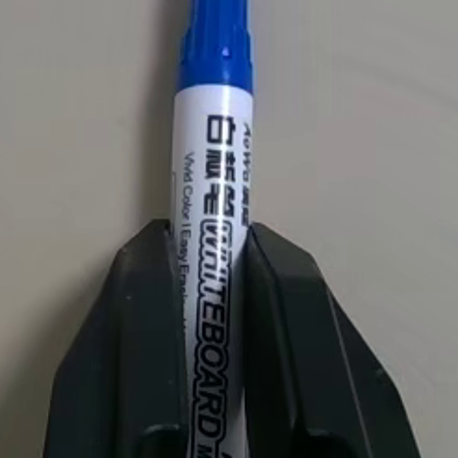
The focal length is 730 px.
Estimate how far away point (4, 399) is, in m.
0.124
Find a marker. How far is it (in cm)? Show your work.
Location: (216, 91)
Edges: (175, 238), (245, 237)
Apparent span = sqrt((245 - 175)^2 + (238 - 237)^2) = 70 px
Actual span ≈ 1.1 cm
Depth = focal length * actual span / apparent span = 730 * 1.1 / 70 = 11.5 cm
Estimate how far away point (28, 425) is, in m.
0.123
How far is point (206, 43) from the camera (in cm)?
11.4
